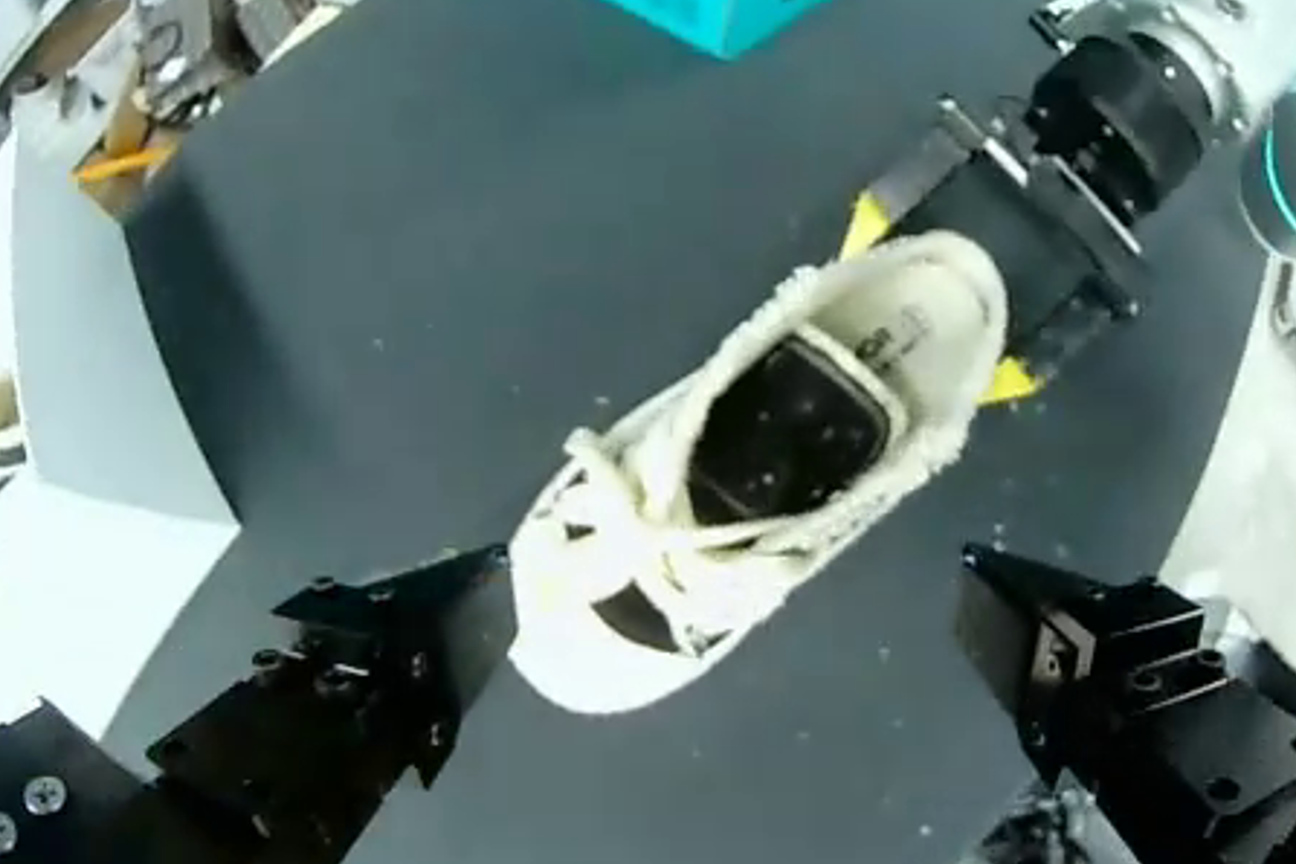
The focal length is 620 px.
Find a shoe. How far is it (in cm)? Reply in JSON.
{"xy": [679, 523], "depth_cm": 18.3}
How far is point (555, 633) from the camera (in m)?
0.187
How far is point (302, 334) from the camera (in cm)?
27.1
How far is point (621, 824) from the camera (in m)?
0.208
